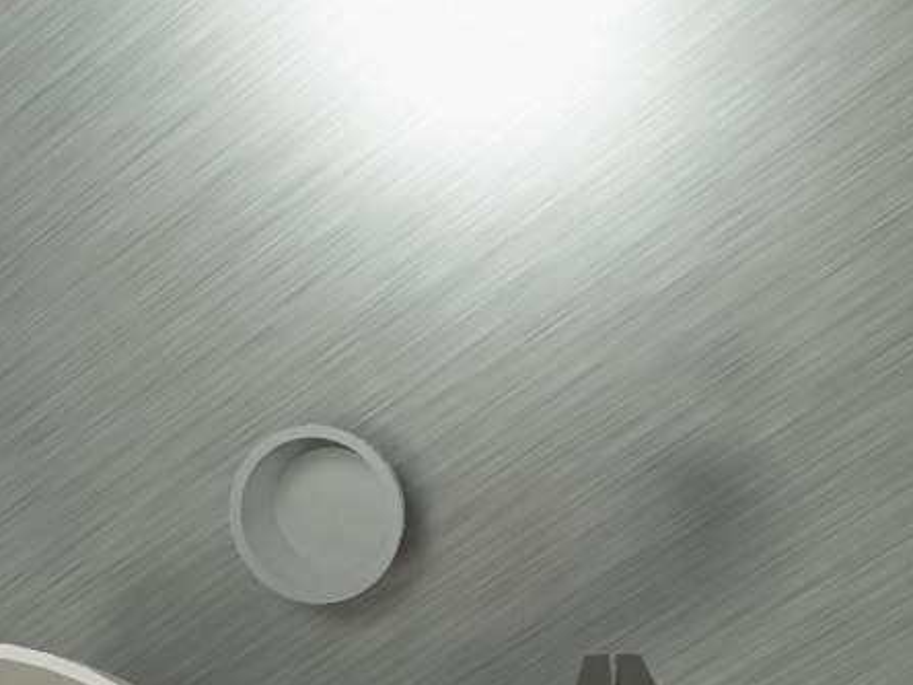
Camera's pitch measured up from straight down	14°
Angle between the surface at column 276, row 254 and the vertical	90°
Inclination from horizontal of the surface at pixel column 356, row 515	0°
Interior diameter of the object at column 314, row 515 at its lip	5 centimetres
